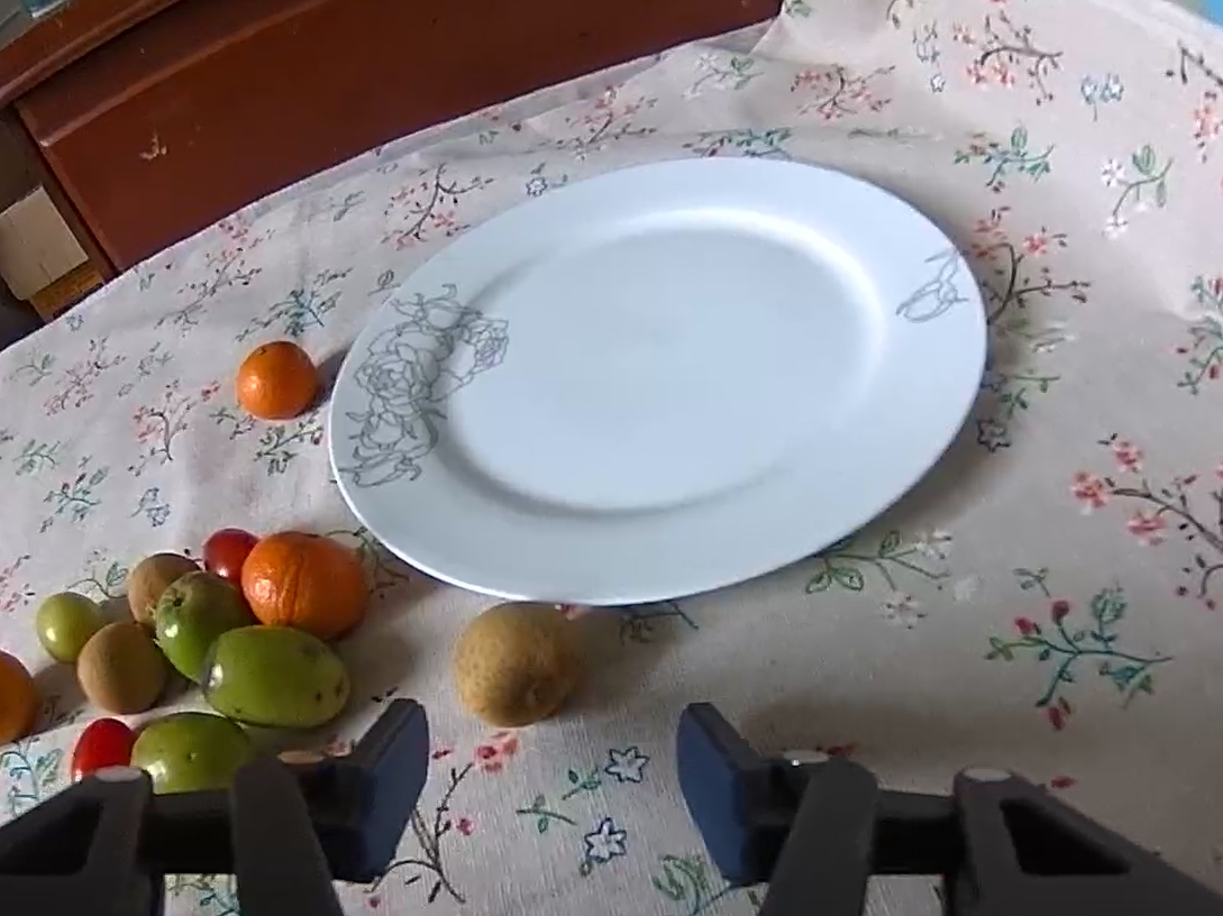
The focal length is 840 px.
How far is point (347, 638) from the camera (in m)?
0.221
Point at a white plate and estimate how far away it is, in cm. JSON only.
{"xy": [660, 375], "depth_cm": 24.7}
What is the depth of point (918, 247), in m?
0.237
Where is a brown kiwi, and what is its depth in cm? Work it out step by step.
Position in the image: (514, 660)
Endpoints: (453, 666), (583, 666)
Size in pixels = 583 - 453 = 130 px
Physical size ≈ 2.9 cm
Distance from the camera = focal length · physical size / size in pixels = 840 · 2.9 / 130 = 18.7 cm
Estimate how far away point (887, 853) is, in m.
0.085
